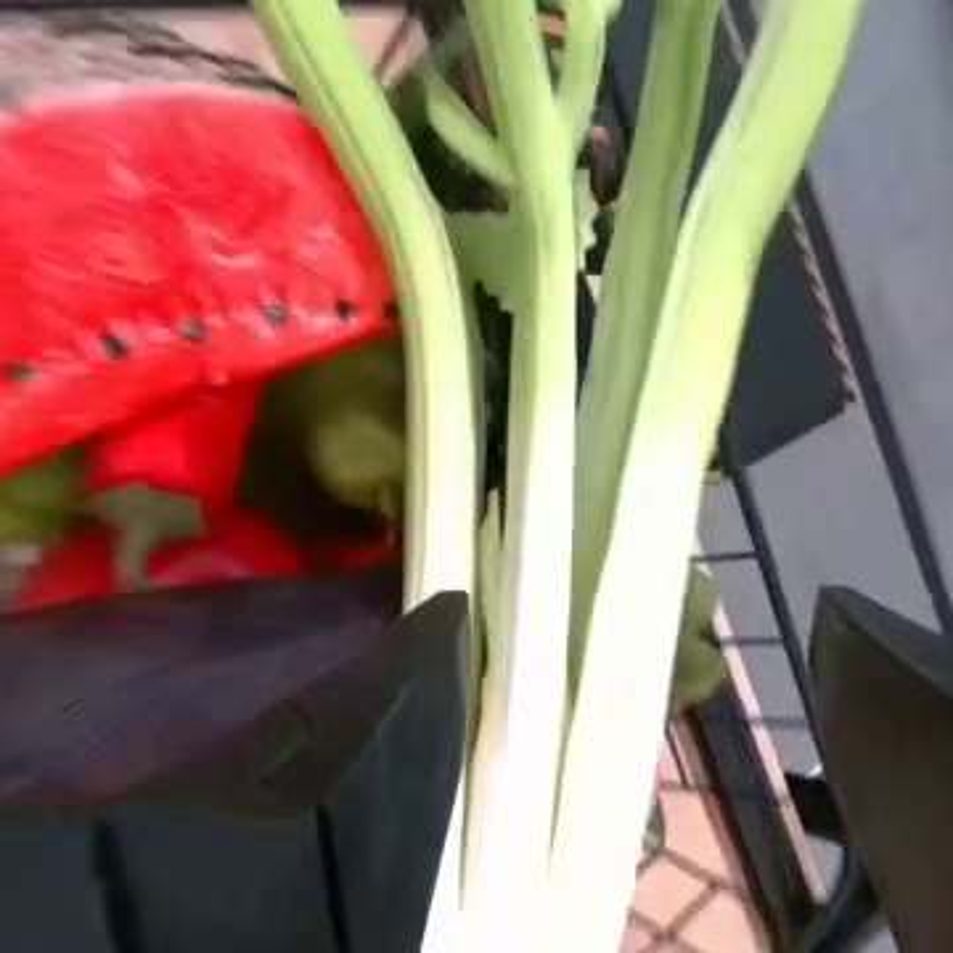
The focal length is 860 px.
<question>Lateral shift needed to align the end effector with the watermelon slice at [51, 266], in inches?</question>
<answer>Left: 4.4 in.</answer>
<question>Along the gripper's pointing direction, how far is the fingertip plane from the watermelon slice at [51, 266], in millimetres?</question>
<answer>81 mm.</answer>
